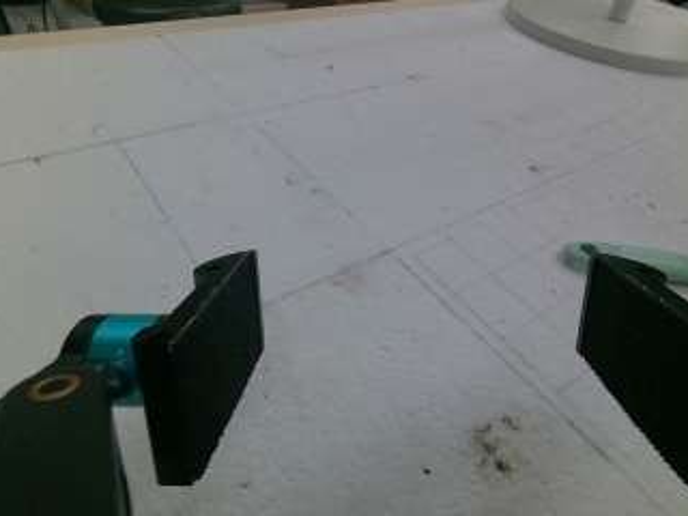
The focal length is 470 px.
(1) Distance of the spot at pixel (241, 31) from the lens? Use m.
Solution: 0.357 m.
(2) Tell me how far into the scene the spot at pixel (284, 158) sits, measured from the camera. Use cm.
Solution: 23.0 cm.
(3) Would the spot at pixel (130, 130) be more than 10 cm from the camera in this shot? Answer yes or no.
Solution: Yes.
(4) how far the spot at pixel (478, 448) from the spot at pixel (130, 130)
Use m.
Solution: 0.216 m.
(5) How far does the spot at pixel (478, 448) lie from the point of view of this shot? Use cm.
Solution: 12.7 cm.
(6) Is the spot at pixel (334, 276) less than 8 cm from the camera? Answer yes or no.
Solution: No.
